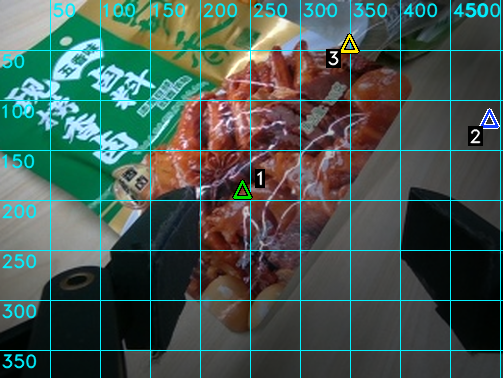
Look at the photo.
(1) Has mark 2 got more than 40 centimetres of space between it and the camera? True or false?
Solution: false
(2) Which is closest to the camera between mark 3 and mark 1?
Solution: mark 1
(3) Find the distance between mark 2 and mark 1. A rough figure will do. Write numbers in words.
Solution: eighteen centimetres
